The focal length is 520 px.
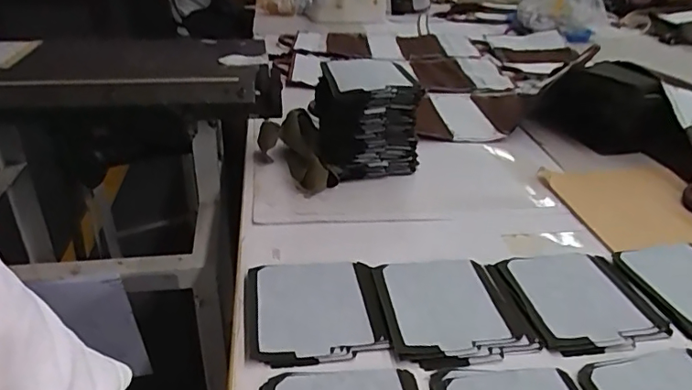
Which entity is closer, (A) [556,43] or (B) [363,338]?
(B) [363,338]

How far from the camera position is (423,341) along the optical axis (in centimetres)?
48.5

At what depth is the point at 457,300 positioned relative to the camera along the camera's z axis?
53.4 cm

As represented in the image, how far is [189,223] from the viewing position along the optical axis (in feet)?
5.089

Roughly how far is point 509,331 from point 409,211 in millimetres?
254

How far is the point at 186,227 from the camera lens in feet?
5.123

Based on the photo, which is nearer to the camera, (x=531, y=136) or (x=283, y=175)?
(x=283, y=175)

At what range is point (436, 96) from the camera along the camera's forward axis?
1100 mm

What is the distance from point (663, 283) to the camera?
0.568 metres

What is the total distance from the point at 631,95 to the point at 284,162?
0.603 metres

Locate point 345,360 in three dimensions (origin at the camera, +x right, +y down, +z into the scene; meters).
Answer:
(0.000, 0.151, 0.471)

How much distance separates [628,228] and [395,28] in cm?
100.3

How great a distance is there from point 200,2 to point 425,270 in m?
1.479

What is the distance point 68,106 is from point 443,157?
1.936ft

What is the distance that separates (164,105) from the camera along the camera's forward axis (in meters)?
0.706

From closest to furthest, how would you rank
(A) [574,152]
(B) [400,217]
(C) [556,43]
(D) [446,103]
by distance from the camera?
1. (B) [400,217]
2. (A) [574,152]
3. (D) [446,103]
4. (C) [556,43]

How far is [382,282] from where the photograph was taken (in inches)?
22.40

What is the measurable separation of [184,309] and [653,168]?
76.1 centimetres

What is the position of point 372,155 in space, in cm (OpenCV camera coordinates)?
(3.8, -5.8, 75.6)

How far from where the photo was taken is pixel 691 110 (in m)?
0.851

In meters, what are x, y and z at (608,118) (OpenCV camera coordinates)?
(0.451, -0.131, 0.888)

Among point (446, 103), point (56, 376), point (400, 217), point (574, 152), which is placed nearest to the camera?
point (56, 376)

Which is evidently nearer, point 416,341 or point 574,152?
point 416,341
